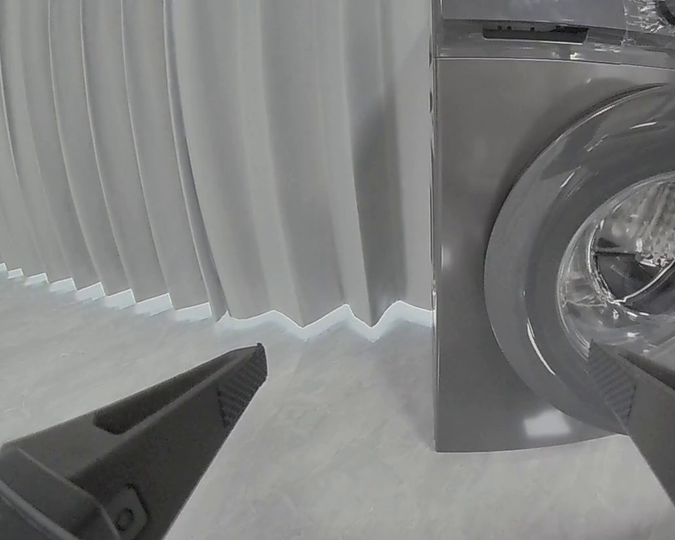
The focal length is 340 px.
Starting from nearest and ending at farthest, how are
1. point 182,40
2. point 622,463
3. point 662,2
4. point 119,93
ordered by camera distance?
point 662,2
point 622,463
point 182,40
point 119,93

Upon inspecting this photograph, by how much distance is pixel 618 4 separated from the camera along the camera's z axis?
0.695ft

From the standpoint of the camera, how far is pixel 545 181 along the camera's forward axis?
319 mm

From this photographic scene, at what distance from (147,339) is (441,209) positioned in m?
1.084

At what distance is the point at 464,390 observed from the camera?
0.550 m

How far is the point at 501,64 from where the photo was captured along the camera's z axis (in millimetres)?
290

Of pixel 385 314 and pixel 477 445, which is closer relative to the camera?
pixel 477 445

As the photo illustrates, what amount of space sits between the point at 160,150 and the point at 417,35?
777 millimetres

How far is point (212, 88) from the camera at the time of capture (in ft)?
2.619

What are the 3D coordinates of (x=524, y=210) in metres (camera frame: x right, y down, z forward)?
(0.205, -0.060, 0.341)

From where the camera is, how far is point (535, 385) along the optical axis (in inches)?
19.20

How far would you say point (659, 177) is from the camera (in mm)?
287

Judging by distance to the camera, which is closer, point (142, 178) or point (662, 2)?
point (662, 2)

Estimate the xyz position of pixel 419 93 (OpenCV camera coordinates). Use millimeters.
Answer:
(186, -417, 727)

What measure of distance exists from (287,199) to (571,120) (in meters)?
0.690

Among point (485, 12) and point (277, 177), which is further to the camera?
point (277, 177)

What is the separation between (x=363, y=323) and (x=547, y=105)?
0.849 metres

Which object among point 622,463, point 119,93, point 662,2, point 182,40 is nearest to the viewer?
point 662,2

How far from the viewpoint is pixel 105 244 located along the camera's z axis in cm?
119.2

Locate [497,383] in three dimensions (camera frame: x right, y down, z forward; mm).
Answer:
(248, 198, 529)

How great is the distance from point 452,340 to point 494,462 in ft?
1.166

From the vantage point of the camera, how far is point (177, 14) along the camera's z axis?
2.277 ft

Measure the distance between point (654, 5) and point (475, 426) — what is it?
2.344 ft
